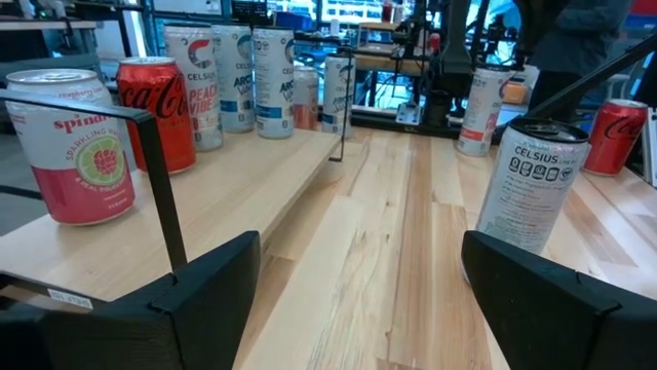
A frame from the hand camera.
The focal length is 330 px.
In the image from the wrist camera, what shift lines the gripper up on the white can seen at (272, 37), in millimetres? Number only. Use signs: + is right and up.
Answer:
(-87, 93)
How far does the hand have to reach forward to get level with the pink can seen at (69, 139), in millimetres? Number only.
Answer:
139
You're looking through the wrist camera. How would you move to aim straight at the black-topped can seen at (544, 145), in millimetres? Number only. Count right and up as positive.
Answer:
(143, 3)
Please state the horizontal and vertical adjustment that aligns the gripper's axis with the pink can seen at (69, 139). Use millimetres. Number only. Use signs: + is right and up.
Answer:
(-201, 8)
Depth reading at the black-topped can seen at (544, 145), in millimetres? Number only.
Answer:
238
